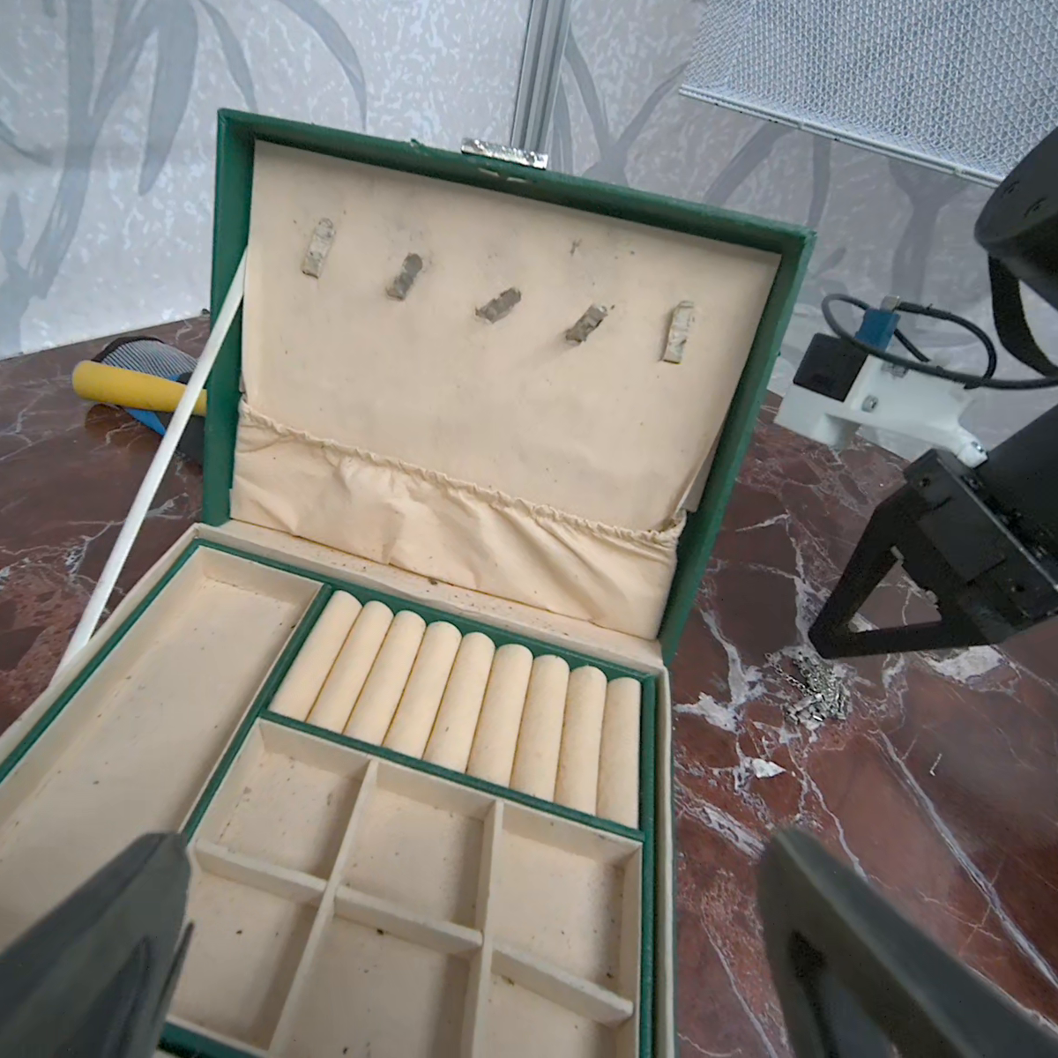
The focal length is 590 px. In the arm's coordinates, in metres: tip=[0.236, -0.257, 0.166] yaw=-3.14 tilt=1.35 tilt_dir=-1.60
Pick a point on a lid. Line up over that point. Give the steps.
Lid: pixel (485, 387)
Where the gripper would land: (406, 1044)
Error right in the image ≈ 0.011 m
Error up in the image ≈ 0.198 m
Image right, in the arm's axes = (cos(yaw), sin(yaw)) = (cos(-3.14), sin(-3.14)) = (-1.000, -0.002)
Image up, in the arm's axes = (-sin(yaw), cos(yaw)) = (0.002, -1.000)
Move = error right * image right + error up * image up = 0.011 * (-1.000, -0.002) + 0.198 * (0.002, -1.000) = (-0.011, -0.198) m
Target = tip + move = (0.236, -0.257) + (-0.011, -0.198) = (0.225, -0.455) m
Distance to move = sqrt((-0.011)^2 + (-0.198)^2) = 0.198 m
Already lined up (within 0.02 m)? 0.198 >= 0.02, so no
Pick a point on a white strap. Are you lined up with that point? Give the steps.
White strap: pixel (238, 284)
Where the gripper would land: (406, 1044)
Error right in the image ≈ -0.102 m
Error up in the image ≈ 0.225 m
Image right, in the arm's axes = (cos(yaw), sin(yaw)) = (cos(-3.14), sin(-3.14)) = (-1.000, -0.002)
Image up, in the arm's axes = (-sin(yaw), cos(yaw)) = (0.002, -1.000)
Move = error right * image right + error up * image up = -0.102 * (-1.000, -0.002) + 0.225 * (0.002, -1.000) = (0.102, -0.225) m
Target = tip + move = (0.236, -0.257) + (0.102, -0.225) = (0.338, -0.482) m
Distance to move = sqrt(0.102^2 + (-0.225)^2) = 0.247 m
Lined up (within 0.02 m)? 0.247 >= 0.02, so no
